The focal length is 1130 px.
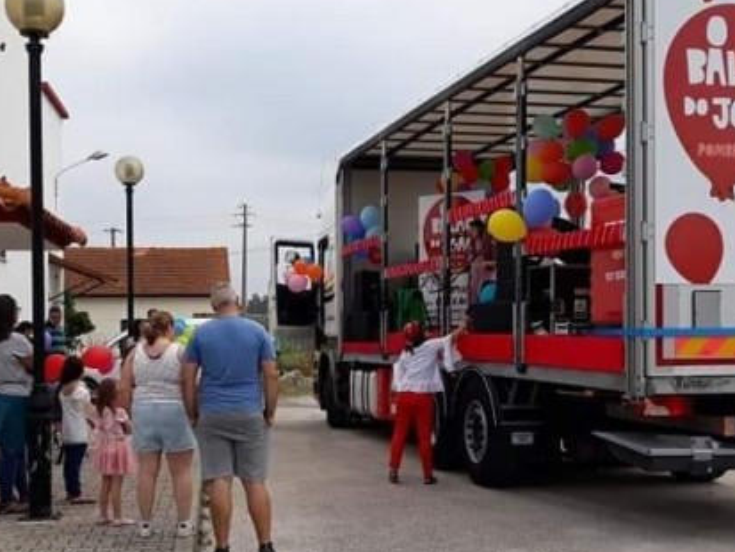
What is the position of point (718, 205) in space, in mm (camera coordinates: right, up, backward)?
(2372, 473, -7785)

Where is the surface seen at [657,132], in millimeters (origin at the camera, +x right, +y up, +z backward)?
(1925, 950, -7637)

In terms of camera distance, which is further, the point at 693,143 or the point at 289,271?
the point at 289,271

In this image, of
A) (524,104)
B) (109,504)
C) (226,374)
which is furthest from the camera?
(524,104)

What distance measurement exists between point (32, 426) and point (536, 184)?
15.6 feet

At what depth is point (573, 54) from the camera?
10093 mm

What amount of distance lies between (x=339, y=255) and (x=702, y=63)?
8148mm

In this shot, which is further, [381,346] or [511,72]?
[381,346]

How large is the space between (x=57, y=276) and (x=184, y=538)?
16319mm

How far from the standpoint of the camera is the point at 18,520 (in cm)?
801

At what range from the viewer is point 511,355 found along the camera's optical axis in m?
9.81

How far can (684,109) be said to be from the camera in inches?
303

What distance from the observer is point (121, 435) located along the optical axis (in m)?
8.11

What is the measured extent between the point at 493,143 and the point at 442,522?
6.74 metres

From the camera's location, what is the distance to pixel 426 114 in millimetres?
12118

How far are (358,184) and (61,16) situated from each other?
7.75 m

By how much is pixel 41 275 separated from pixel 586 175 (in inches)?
203

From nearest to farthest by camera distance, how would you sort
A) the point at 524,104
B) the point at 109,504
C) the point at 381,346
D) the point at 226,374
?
the point at 226,374 < the point at 109,504 < the point at 524,104 < the point at 381,346

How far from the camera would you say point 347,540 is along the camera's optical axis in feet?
26.2

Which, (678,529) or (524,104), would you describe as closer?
(678,529)

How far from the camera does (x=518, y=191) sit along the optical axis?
9799 millimetres

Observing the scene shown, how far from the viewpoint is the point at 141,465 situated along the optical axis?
7.51 meters

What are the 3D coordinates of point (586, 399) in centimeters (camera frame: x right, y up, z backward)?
(183, -104, -955)
